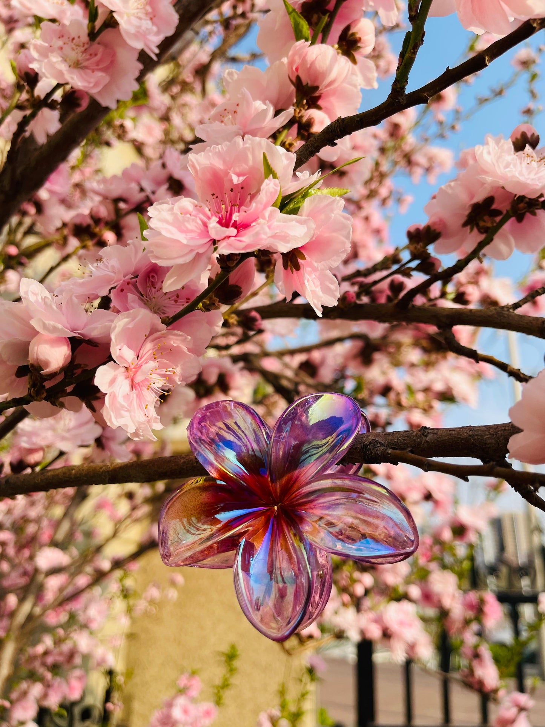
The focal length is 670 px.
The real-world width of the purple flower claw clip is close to 0.071 metres.
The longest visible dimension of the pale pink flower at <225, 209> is 0.049 metres.
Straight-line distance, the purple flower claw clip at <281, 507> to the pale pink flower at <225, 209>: 0.091 metres.
